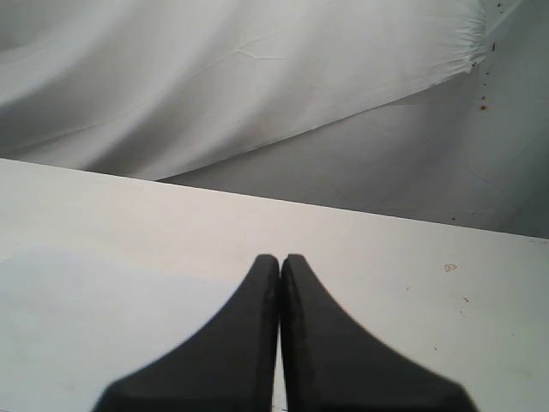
1. What's the z-distance of the point at <407, 383> from the camera? Measure in m.
around 0.056 m
2. Could you tell me how far apart the point at <167, 154> and the point at <201, 139> really are? Measure in m.
around 0.121 m
3. I'd like the distance from the camera to the point at <15, 143>. Measure in m.
around 1.267 m
